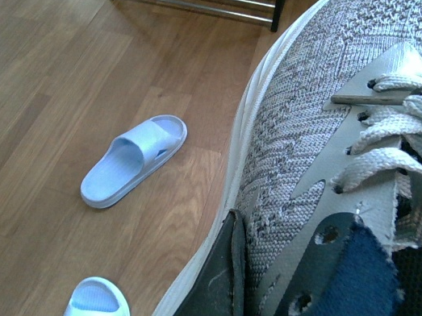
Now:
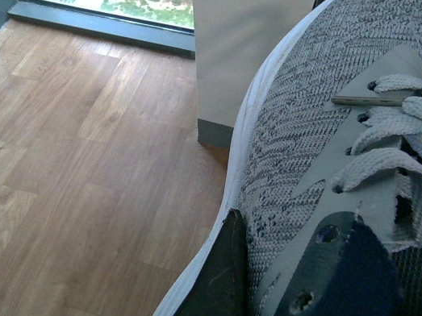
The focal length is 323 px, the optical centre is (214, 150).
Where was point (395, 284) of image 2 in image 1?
on the gripper
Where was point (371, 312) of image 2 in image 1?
on the gripper
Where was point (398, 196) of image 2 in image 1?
on the gripper
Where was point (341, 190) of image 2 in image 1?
on the gripper
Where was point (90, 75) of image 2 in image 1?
hidden
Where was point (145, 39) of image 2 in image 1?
hidden
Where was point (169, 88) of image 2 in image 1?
hidden
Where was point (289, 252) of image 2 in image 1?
on the gripper
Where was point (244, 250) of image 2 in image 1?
on the gripper
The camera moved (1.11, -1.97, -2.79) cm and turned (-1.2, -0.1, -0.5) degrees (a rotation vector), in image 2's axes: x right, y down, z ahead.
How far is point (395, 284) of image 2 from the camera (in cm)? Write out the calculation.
In image 1: it moves with the camera, so can't triangulate
Depth: about 6.0 cm
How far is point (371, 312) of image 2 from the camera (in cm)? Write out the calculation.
In image 1: it moves with the camera, so can't triangulate
Depth: about 5.5 cm
